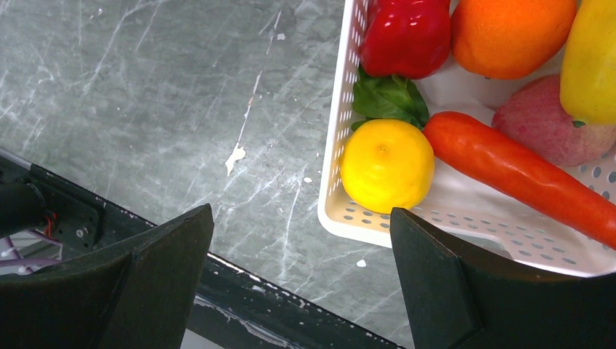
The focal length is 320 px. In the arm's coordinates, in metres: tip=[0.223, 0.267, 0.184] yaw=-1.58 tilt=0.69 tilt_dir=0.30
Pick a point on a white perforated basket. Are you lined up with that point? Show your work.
White perforated basket: pixel (465, 207)
Where the gripper would land if it went straight down: (340, 168)
Offset right in the image: about 0.109 m
Offset up in the image: about -0.045 m
Image right, in the arm's axes = (cos(yaw), sin(yaw)) = (cos(-1.58), sin(-1.58)) = (-0.009, -1.000)
Image up, in the arm's axes = (-sin(yaw), cos(yaw)) = (1.000, -0.009)
Move = offset right * image right + offset up * image up = 0.109 * (-0.009, -1.000) + (-0.045) * (1.000, -0.009) = (-0.046, -0.109) m
Target = tip + move = (0.223, 0.267) + (-0.046, -0.109) = (0.177, 0.158) m
Length of the move = sqrt((-0.046)^2 + (-0.109)^2) = 0.118 m
Lined up (within 0.02 m)? 0.118 >= 0.02, so no
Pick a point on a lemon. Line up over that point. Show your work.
Lemon: pixel (388, 153)
Where the gripper would land if it went straight down: (340, 168)
Offset right in the image: about 0.037 m
Offset up in the image: about 0.015 m
Image right, in the arm's axes = (cos(yaw), sin(yaw)) = (cos(-1.58), sin(-1.58)) = (-0.009, -1.000)
Image up, in the arm's axes = (-sin(yaw), cos(yaw)) = (1.000, -0.009)
Move = offset right * image right + offset up * image up = 0.037 * (-0.009, -1.000) + 0.015 * (1.000, -0.009) = (0.015, -0.037) m
Target = tip + move = (0.223, 0.267) + (0.015, -0.037) = (0.238, 0.230) m
Length of the move = sqrt(0.015^2 + (-0.037)^2) = 0.040 m
Already lined up (within 0.02 m)? 0.040 >= 0.02, so no
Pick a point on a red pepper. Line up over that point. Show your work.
Red pepper: pixel (407, 38)
Where the gripper would land if it went straight down: (340, 168)
Offset right in the image: about 0.046 m
Offset up in the image: about 0.092 m
Image right, in the arm's axes = (cos(yaw), sin(yaw)) = (cos(-1.58), sin(-1.58)) = (-0.009, -1.000)
Image up, in the arm's axes = (-sin(yaw), cos(yaw)) = (1.000, -0.009)
Move = offset right * image right + offset up * image up = 0.046 * (-0.009, -1.000) + 0.092 * (1.000, -0.009) = (0.092, -0.047) m
Target = tip + move = (0.223, 0.267) + (0.092, -0.047) = (0.315, 0.220) m
Length of the move = sqrt(0.092^2 + (-0.047)^2) = 0.103 m
Already lined up (within 0.02 m)? 0.103 >= 0.02, so no
